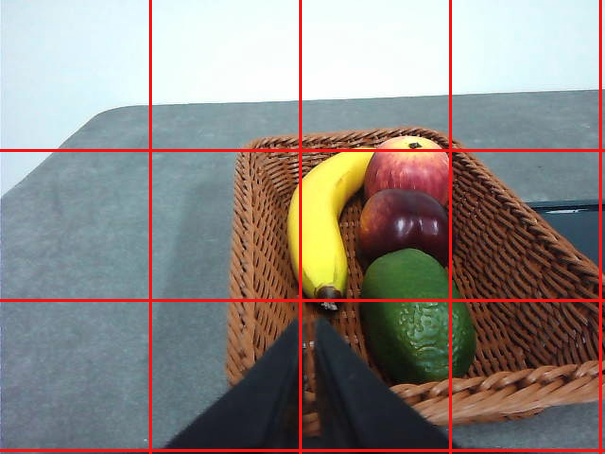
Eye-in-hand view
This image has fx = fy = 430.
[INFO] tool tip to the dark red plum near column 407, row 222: 16.7 centimeters
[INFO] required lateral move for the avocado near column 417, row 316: right
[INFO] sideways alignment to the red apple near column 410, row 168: right by 7.4 centimeters
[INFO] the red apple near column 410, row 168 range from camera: 32.2 centimeters
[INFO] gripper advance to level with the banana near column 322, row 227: 16.9 centimeters
